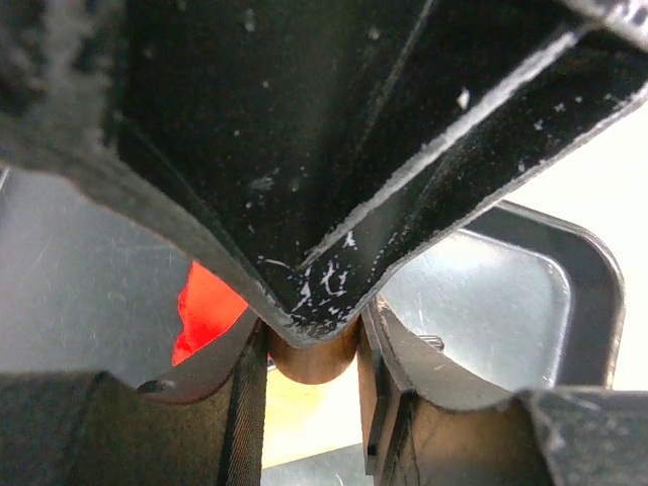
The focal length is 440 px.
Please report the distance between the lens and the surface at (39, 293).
21.7 centimeters
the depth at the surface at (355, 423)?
17.2 centimeters
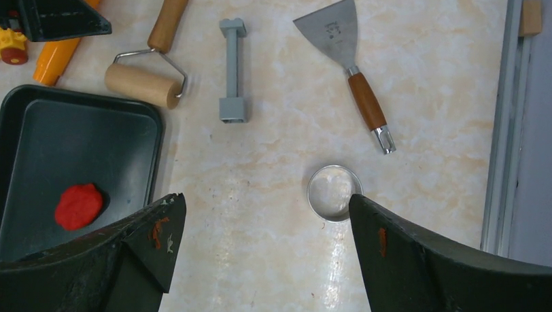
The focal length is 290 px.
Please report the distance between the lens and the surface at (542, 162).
37.8 centimeters
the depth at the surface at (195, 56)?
42.4 centimeters
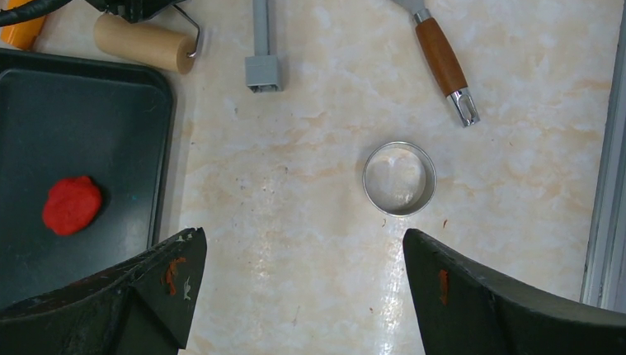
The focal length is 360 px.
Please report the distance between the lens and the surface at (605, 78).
35.6 centimeters
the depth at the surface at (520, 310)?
6.7 centimeters
